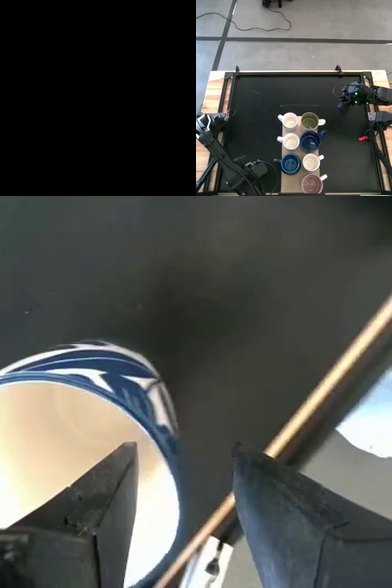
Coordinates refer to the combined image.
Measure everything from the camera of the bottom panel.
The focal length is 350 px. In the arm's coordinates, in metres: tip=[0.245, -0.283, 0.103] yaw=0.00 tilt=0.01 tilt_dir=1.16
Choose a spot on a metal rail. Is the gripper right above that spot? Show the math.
Metal rail: at (368, 339)
Where the gripper would land: (169, 366)
Gap right in the picture ~ 0.112 m
Gap up in the picture ~ 0.017 m
Picture right, in the arm's axes = (cos(yaw), sin(yaw)) = (cos(0.00), sin(0.00)) = (1.000, 0.000)
Picture up, in the arm's axes = (-sin(yaw), cos(yaw)) = (0.000, 1.000)
Move = gap right * picture right + gap up * picture up = 0.112 * (1.000, 0.000) + 0.017 * (0.000, 1.000) = (0.112, 0.017) m
Target = tip + move = (0.245, -0.283) + (0.112, 0.017) = (0.357, -0.266) m
Distance to move = sqrt(0.112**2 + 0.017**2) = 0.113 m
Lined up (within 0.02 m)? 0.113 >= 0.02, so no
